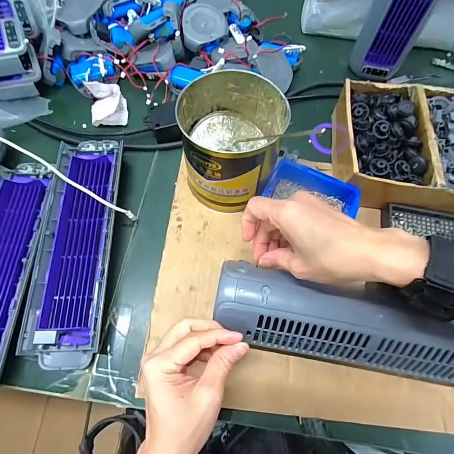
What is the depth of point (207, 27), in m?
0.499
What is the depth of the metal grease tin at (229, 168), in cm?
38.0
